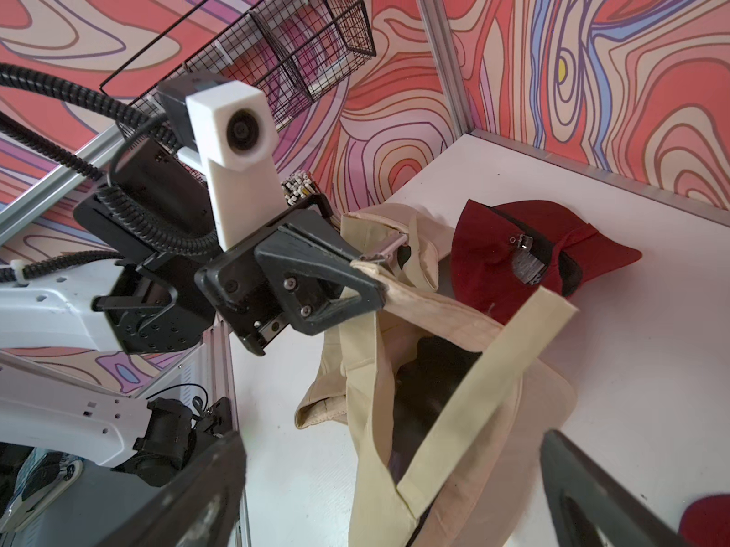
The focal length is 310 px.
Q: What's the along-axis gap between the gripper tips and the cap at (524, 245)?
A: About 0.346 m, forward only.
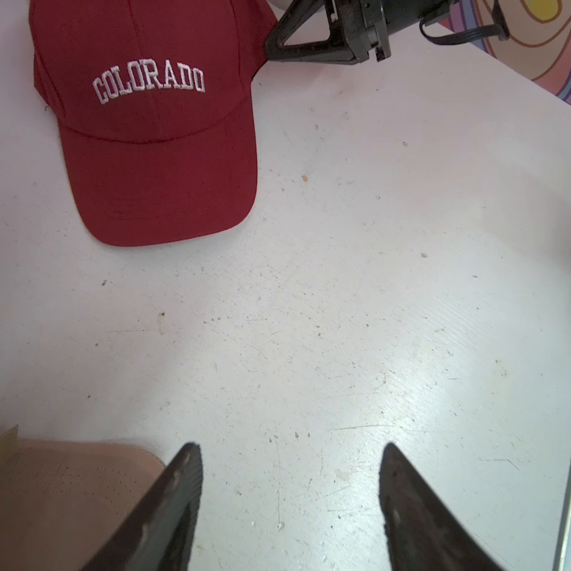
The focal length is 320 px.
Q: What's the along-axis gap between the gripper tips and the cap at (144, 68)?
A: About 0.209 m, forward only.
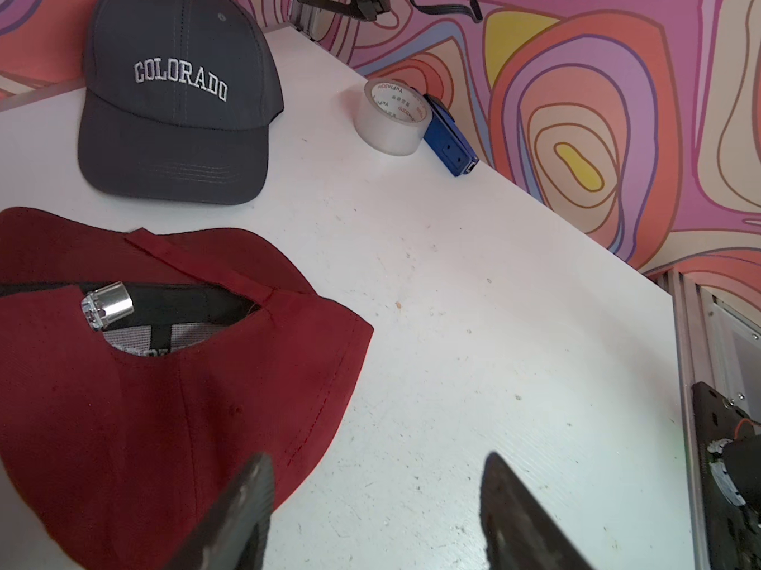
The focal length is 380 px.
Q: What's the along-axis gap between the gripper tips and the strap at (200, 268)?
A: About 0.175 m, forward only.
